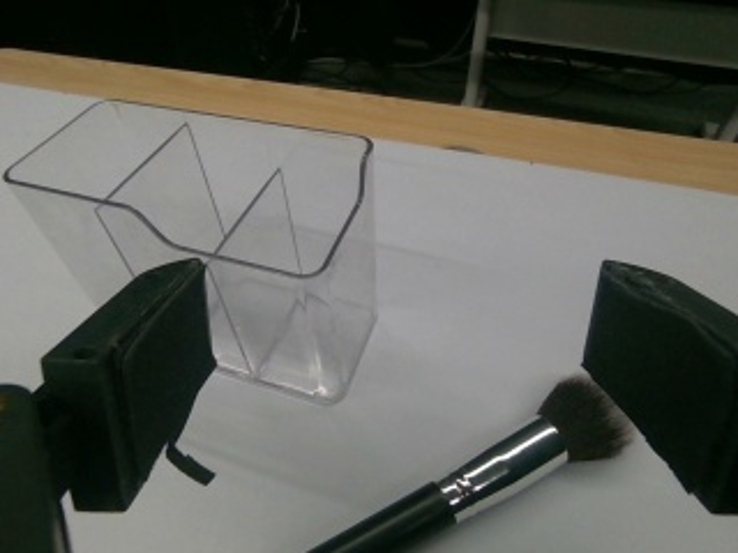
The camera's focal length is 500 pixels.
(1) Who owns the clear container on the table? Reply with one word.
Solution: Unknown
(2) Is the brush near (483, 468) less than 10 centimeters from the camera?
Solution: no
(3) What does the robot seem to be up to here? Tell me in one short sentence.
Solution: It seems to be reaching to pick up a makeup brush, perhaps to put it in the clear organizer.
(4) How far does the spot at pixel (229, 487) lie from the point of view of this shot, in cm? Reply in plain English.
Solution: Depth: 20.3 centimeters.
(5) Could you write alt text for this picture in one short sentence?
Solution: Two dark gripper fingers over a white table with a makeup brush and a clear divided container.
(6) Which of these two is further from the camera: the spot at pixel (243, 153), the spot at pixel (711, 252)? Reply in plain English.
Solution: The spot at pixel (711, 252) sits farther back.
